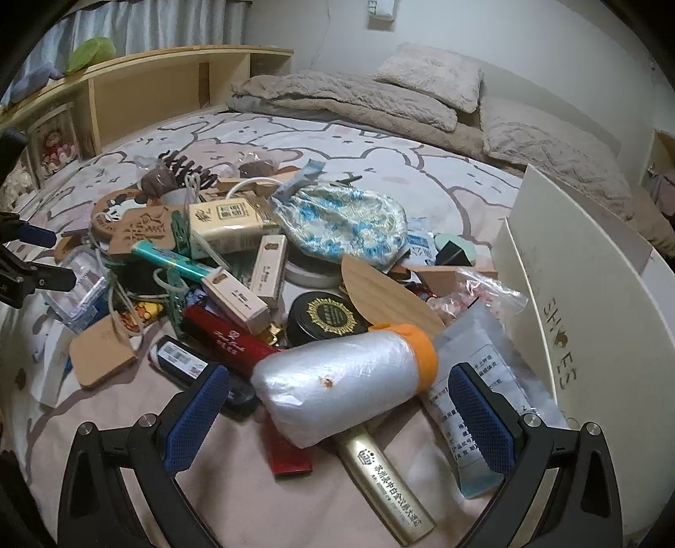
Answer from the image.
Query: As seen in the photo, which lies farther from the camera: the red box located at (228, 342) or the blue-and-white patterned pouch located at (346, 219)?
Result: blue-and-white patterned pouch
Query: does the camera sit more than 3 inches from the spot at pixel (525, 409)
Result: Yep
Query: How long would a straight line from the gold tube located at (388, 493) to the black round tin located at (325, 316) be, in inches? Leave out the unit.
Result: 4.2
